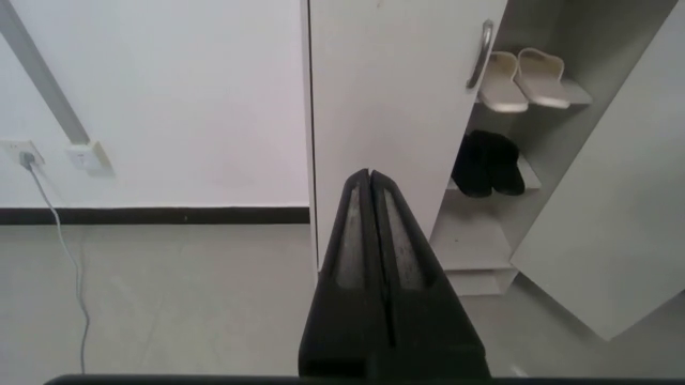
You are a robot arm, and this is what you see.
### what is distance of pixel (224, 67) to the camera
Approx. 73.2 cm

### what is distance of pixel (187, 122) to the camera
Approx. 82.1 cm

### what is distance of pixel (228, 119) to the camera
Approx. 81.8 cm

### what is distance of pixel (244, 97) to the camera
Approx. 78.1 cm

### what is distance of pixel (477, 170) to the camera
Approx. 75.0 cm

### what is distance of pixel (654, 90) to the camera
Approx. 49.7 cm

